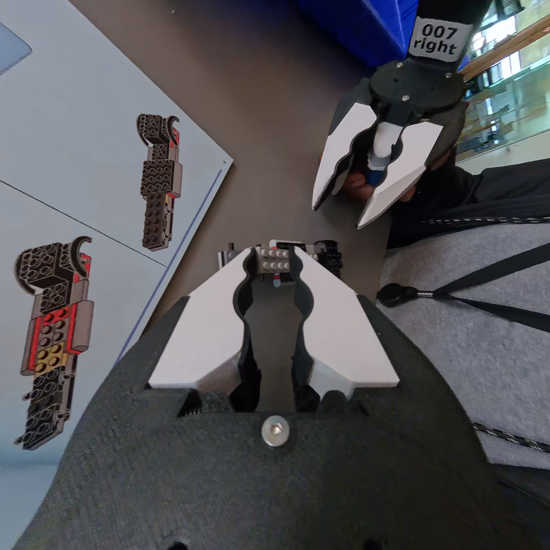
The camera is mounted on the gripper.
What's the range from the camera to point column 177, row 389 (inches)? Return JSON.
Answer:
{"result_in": 2.5}
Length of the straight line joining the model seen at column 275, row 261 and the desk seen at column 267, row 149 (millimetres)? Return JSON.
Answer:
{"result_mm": 114}
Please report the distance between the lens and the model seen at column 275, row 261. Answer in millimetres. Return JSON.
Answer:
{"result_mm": 151}
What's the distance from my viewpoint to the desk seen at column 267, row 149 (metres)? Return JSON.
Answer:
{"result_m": 0.201}
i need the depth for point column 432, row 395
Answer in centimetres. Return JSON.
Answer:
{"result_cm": 6.0}
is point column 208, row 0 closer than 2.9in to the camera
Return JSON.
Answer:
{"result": false}
